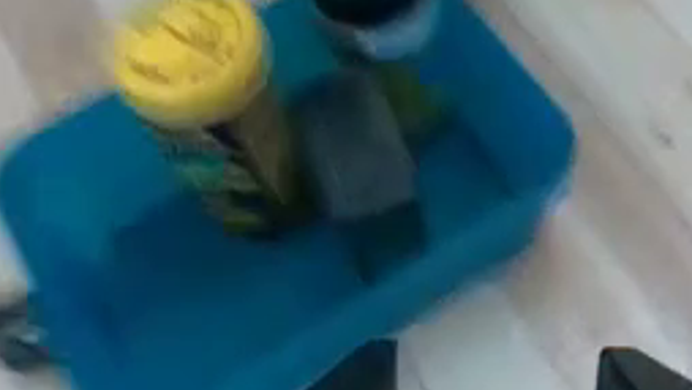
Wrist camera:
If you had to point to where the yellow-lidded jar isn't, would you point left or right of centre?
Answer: right
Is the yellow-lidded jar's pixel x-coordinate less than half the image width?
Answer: yes
